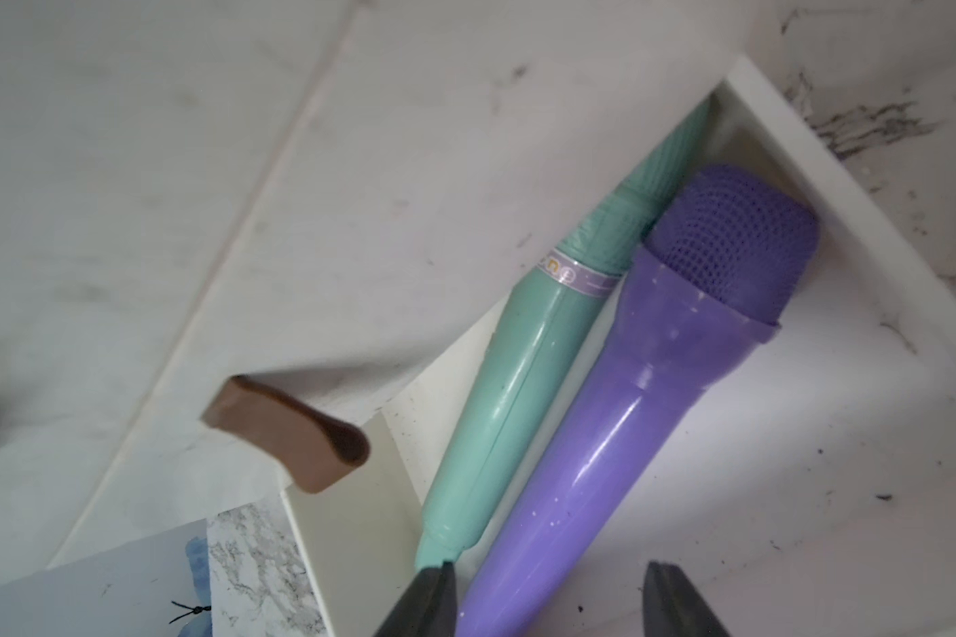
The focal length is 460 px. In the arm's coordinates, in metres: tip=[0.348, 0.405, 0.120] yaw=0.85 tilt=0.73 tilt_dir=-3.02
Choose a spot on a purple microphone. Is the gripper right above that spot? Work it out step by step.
Purple microphone: pixel (729, 247)
Where the gripper would land: (688, 468)
Offset right in the image ≈ 0.026 m
Offset up in the image ≈ 0.073 m
Image right, in the arm's axes = (cos(yaw), sin(yaw)) = (cos(0.85), sin(0.85)) = (0.660, 0.751)
Image up, in the arm's axes = (-sin(yaw), cos(yaw)) = (-0.751, 0.660)
Move = offset right × image right + offset up × image up = 0.026 × (0.660, 0.751) + 0.073 × (-0.751, 0.660) = (-0.038, 0.068) m
Goal = tip + move = (0.348, 0.405) + (-0.038, 0.068) = (0.310, 0.473) m
Length of the move = √((-0.038)² + 0.068²) = 0.078 m
Lined up (within 0.02 m)? 0.078 ≥ 0.02, so no
